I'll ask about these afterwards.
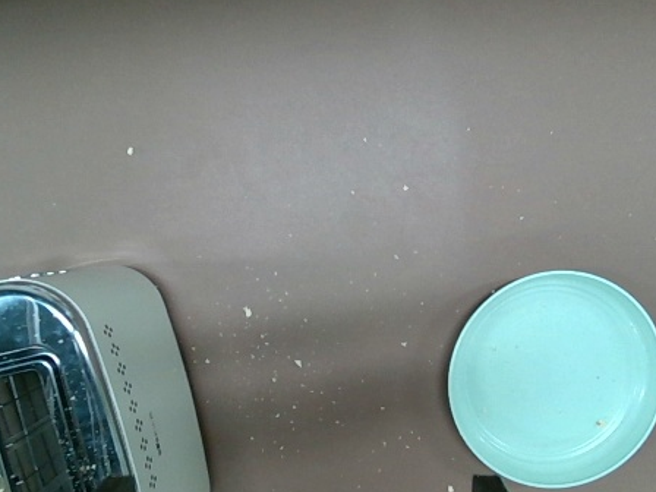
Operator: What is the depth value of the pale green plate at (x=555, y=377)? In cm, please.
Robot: 51.5
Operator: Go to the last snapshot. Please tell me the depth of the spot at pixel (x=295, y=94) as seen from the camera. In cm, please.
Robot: 51.3
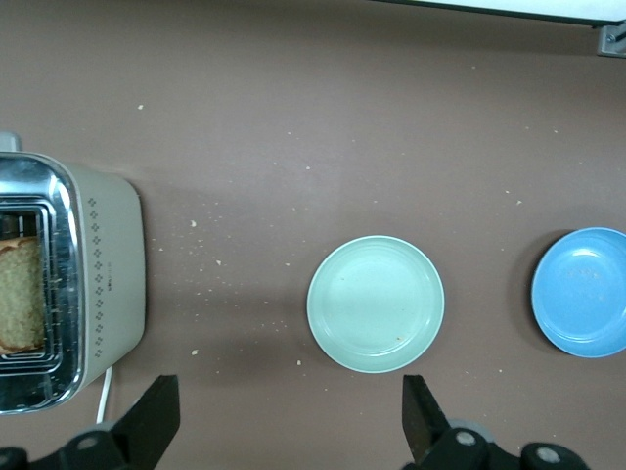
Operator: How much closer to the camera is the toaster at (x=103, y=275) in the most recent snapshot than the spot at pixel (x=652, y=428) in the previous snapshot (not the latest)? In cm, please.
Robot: 10.1
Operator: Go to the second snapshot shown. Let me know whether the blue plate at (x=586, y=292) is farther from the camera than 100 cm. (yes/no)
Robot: No.
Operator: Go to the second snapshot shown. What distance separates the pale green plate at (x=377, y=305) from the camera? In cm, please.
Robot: 56.0
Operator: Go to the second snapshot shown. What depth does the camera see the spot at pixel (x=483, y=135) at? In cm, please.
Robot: 56.7
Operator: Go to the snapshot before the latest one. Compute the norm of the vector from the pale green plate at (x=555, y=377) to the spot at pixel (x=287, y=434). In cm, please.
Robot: 25.4
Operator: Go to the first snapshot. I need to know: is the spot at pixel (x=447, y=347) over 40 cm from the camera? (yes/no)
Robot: Yes.
